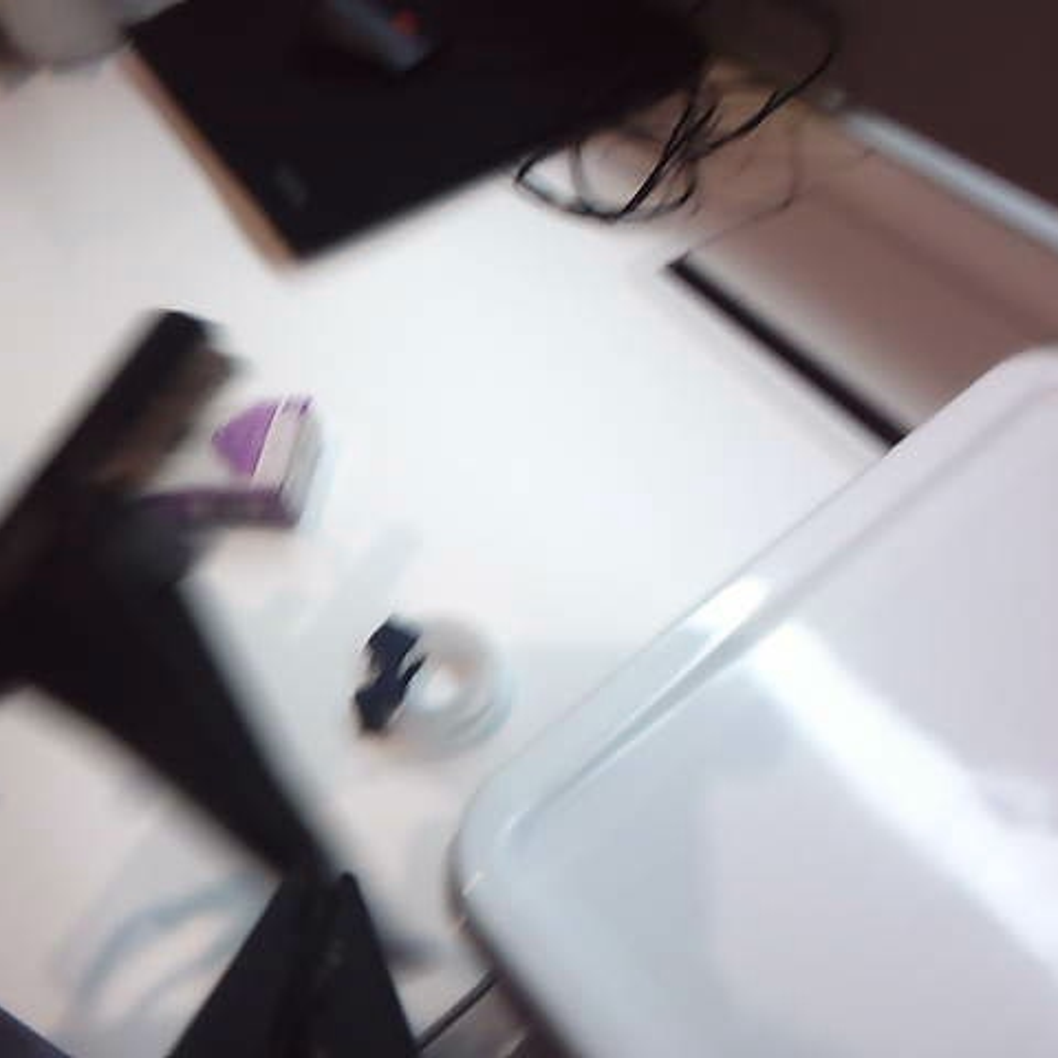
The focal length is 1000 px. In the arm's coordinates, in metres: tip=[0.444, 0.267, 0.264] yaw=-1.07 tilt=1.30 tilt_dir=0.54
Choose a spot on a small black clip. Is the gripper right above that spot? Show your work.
Small black clip: pixel (393, 640)
Where the gripper would land: below the picture
Error right in the picture ~ -0.031 m
Error up in the picture ~ 0.183 m
Picture right, in the arm's axes = (cos(yaw), sin(yaw)) = (cos(-1.07), sin(-1.07)) = (0.480, -0.877)
Picture up, in the arm's axes = (-sin(yaw), cos(yaw)) = (0.877, 0.480)
Move = error right * picture right + error up * picture up = -0.031 * (0.480, -0.877) + 0.183 * (0.877, 0.480) = (0.146, 0.115) m
Goal = tip + move = (0.444, 0.267) + (0.146, 0.115) = (0.590, 0.382) m
Length of the move = sqrt(0.146**2 + 0.115**2) = 0.186 m
Lined up (within 0.02 m)? 0.186 >= 0.02, so no
